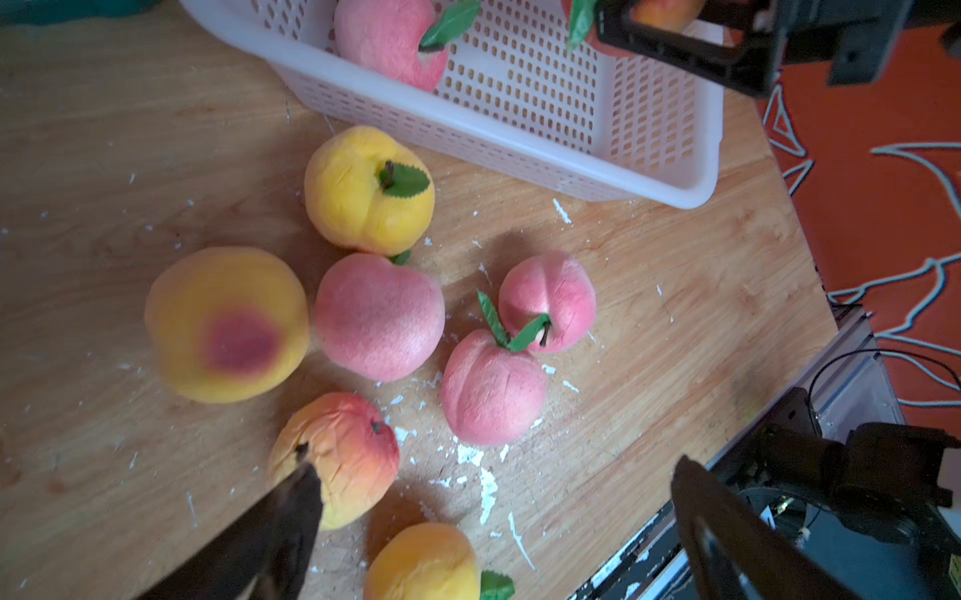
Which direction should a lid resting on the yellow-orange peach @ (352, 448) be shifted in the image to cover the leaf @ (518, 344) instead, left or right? right
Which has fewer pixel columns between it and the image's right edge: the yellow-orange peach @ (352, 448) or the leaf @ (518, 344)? the leaf
